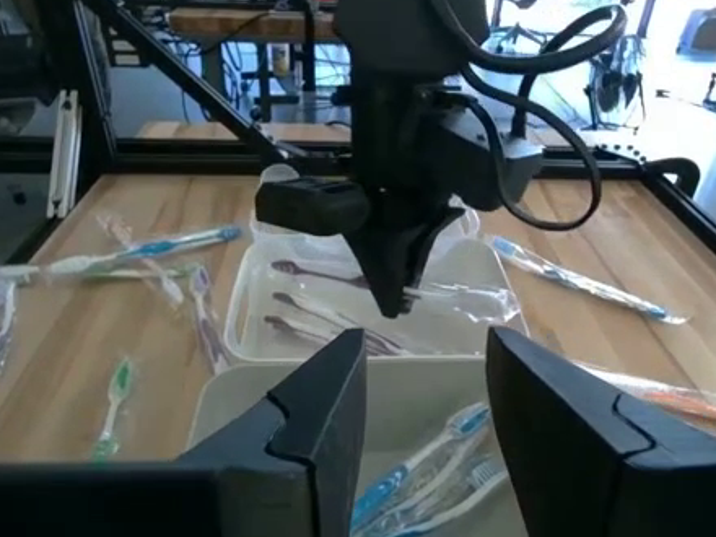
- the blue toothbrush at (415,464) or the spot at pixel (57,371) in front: The blue toothbrush at (415,464)
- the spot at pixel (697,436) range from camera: 6.3cm
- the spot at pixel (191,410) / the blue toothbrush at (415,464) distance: 17.6cm
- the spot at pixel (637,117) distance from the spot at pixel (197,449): 374.1cm
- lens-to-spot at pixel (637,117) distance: 321.6cm
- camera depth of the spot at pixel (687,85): 354.2cm
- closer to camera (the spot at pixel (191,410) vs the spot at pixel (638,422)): The spot at pixel (638,422)
